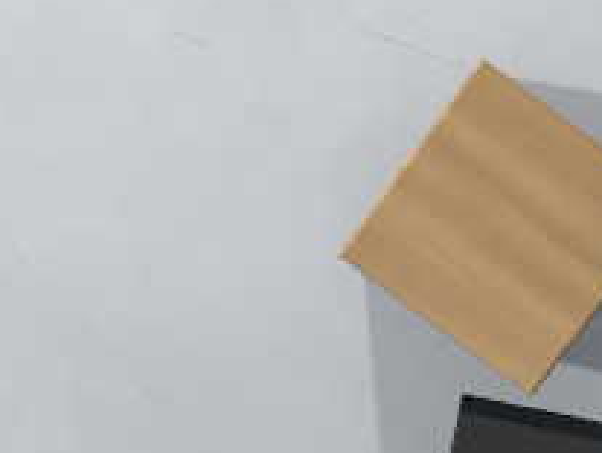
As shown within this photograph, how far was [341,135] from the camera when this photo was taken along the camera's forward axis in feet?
1.079

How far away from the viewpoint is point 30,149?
0.343 m

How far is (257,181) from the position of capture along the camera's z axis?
33.4cm

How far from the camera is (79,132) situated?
1.117 feet

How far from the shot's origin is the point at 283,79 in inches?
13.00

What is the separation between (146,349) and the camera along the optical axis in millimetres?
342

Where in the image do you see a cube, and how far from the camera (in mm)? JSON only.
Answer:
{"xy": [507, 227], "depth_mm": 265}
